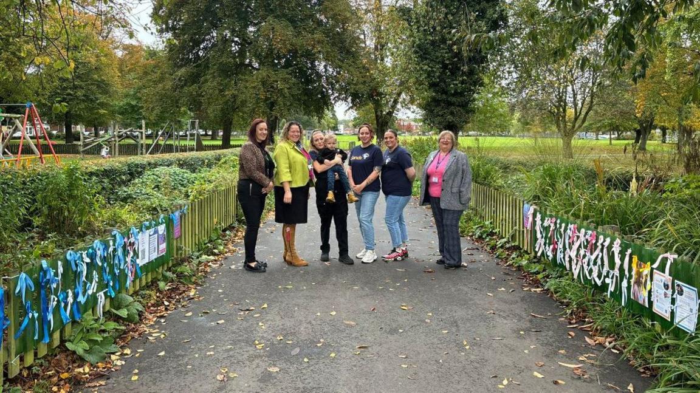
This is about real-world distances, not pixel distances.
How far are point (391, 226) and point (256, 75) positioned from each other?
23527mm

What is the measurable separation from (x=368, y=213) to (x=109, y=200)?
16.3 ft

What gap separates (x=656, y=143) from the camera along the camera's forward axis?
10.6 metres

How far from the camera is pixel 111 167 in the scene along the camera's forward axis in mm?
10016

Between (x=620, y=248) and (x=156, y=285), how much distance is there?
4683 mm

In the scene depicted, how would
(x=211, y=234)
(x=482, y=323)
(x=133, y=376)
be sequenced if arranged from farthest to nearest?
(x=211, y=234) → (x=482, y=323) → (x=133, y=376)

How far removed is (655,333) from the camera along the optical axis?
3867 millimetres

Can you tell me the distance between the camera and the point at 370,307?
518 cm

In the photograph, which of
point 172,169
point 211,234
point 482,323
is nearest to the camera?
point 482,323

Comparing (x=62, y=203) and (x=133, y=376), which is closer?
(x=133, y=376)

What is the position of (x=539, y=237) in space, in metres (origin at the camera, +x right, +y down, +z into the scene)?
(2.42, 0.52, 6.47)

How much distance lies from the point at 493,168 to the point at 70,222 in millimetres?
8493

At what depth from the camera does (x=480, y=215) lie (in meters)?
9.66

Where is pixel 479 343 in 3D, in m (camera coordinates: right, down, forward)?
(1.08, 1.23, 4.25)

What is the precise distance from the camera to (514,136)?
48.5 feet

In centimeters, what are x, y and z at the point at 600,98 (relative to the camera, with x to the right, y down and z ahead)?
(1341, -528, 2730)

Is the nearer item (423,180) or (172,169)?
(423,180)

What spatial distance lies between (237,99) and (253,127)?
23494 millimetres

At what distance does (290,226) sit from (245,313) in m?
1.92

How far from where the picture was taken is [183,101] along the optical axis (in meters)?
31.7

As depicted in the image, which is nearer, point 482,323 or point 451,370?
point 451,370

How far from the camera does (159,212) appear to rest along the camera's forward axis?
6.48 metres

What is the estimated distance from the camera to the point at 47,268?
3621mm
